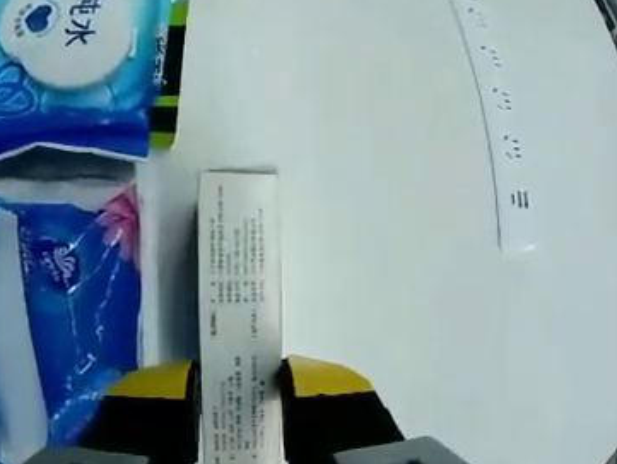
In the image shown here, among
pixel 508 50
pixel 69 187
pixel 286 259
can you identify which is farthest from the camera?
pixel 508 50

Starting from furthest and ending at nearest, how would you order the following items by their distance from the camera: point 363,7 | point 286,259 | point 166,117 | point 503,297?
point 503,297, point 363,7, point 286,259, point 166,117

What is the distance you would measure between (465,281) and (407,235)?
0.060 metres

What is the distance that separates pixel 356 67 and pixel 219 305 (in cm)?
17.1

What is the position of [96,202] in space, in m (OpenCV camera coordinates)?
(-0.076, -0.010, 0.114)

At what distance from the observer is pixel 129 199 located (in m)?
0.125

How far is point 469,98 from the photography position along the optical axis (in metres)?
0.246

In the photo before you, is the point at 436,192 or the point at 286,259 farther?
the point at 436,192

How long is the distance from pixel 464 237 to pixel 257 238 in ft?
0.552

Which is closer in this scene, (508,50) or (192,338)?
(192,338)

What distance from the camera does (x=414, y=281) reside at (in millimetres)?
212

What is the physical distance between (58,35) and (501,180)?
0.299 meters

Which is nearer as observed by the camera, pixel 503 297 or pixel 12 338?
pixel 12 338

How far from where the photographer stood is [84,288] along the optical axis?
103mm

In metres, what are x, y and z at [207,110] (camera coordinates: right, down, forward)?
(-0.051, -0.063, 0.173)

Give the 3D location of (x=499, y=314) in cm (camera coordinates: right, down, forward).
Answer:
(14.8, 6.3, 24.2)

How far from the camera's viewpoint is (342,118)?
20.1 centimetres

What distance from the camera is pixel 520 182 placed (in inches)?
10.29

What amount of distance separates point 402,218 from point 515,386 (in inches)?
7.50

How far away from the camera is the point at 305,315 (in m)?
0.185

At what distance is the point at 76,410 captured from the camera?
9.1cm

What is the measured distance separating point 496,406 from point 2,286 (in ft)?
1.066

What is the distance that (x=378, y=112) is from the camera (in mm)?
212
